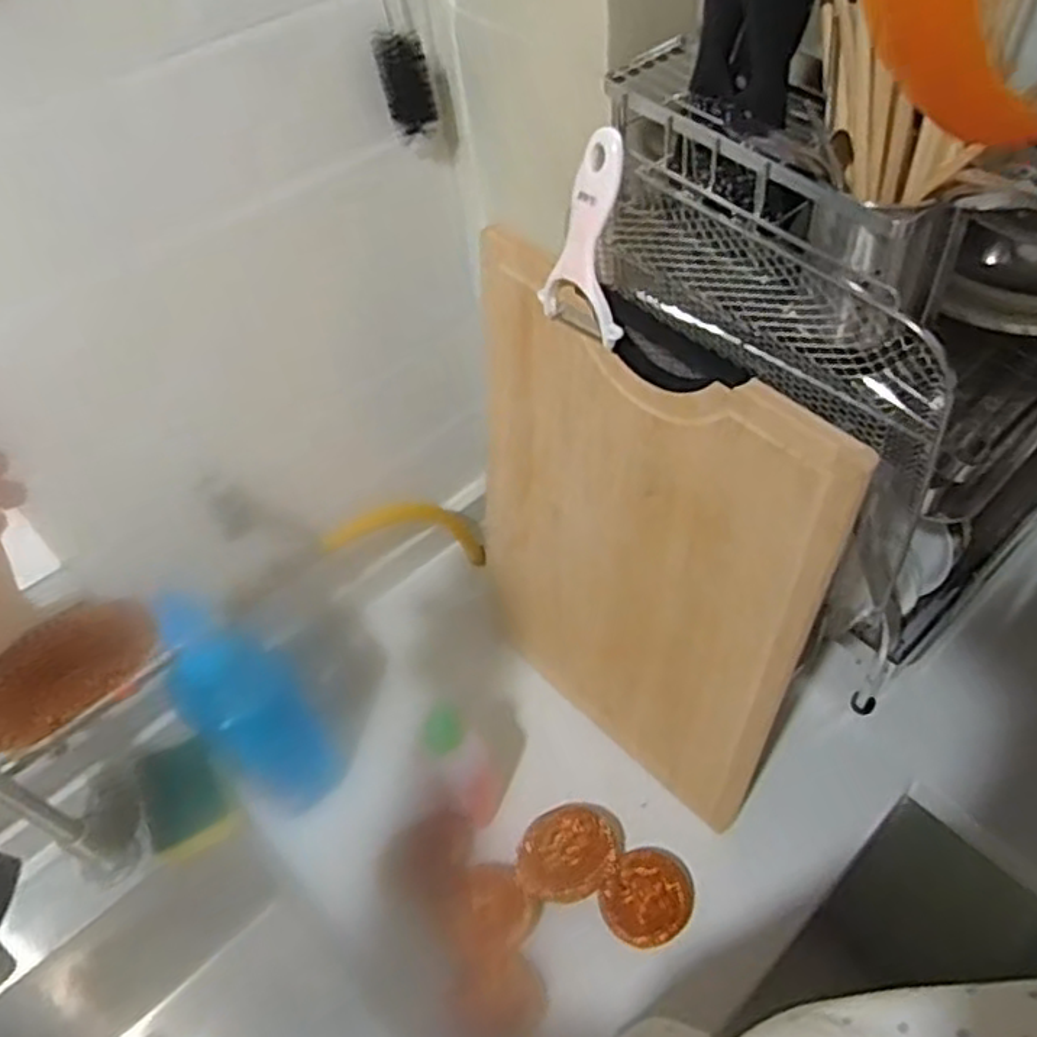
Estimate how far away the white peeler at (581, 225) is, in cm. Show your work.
Opposite edges: (608, 125), (605, 348)
Real size ≈ 13.7 cm
Size in pixels = √((608 - 605)² + (348 - 125)²) = 223 px
Focal length ≈ 890 px
Distance from the camera = focal length × real size / size in pixels = 890 × 13.7 / 223 = 54.7 cm
